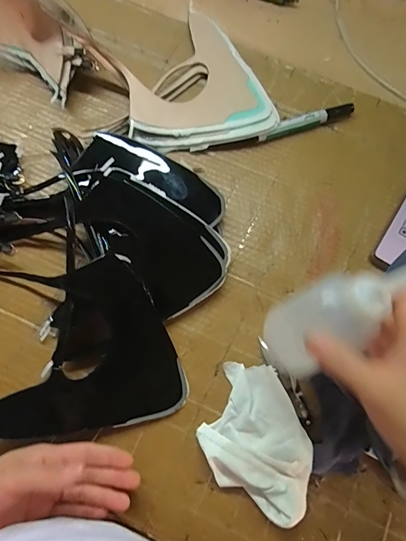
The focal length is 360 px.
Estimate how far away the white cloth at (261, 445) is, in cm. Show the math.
Edges: (223, 364), (301, 520)
True size parallel to the image plane ≈ 17.9 cm
Size in pixels = √((301 - 223)² + (520 - 364)²) = 174 px
Distance = focal length × true size / size in pixels = 360 × 17.9 / 174 = 37.0 cm
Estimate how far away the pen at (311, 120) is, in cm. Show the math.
Edges: (257, 136), (354, 109)
True size parallel to the image plane ≈ 13.5 cm
Size in pixels = √((354 - 257)² + (136 - 109)²) = 101 px
Distance = focal length × true size / size in pixels = 360 × 13.5 / 101 = 48.1 cm
